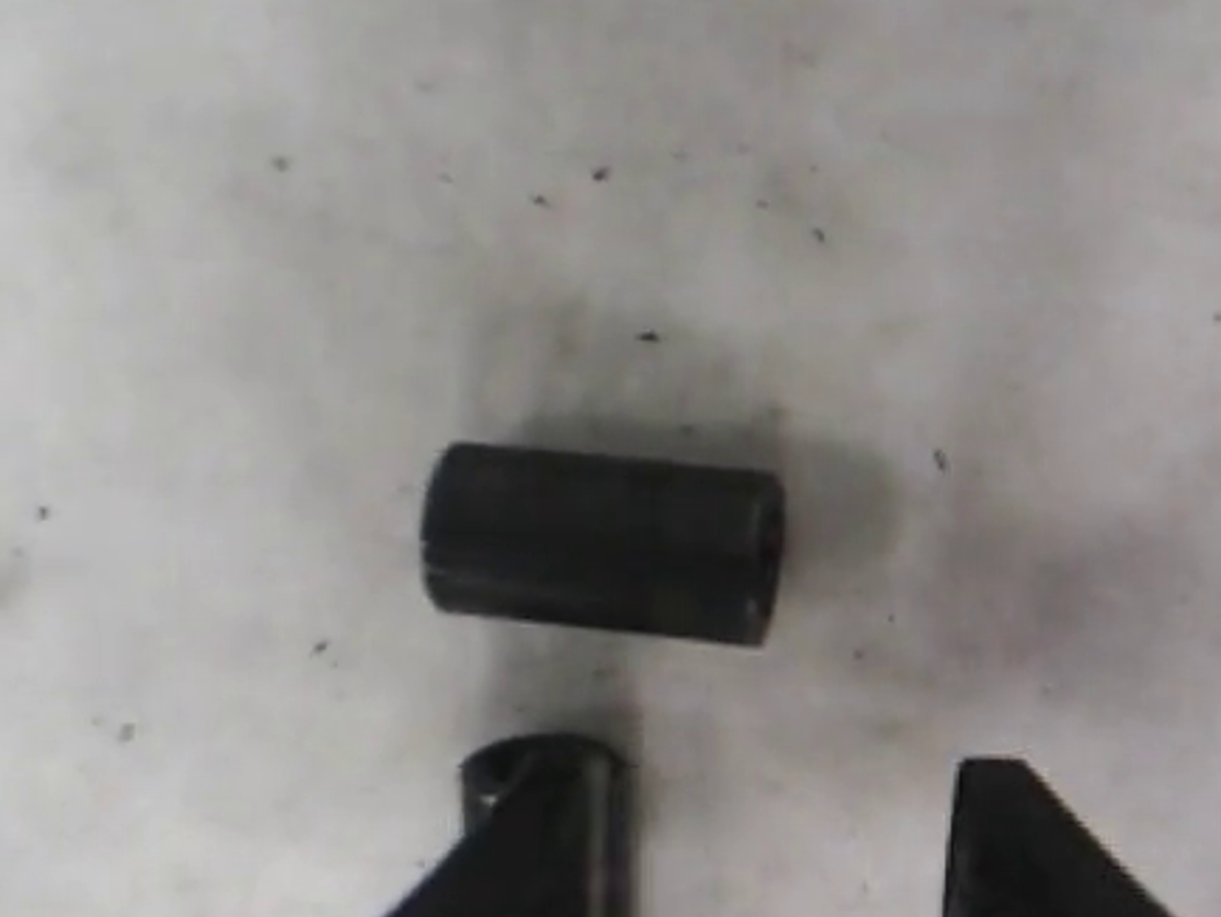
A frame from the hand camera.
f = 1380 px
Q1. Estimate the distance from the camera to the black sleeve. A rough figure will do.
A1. 5 inches.

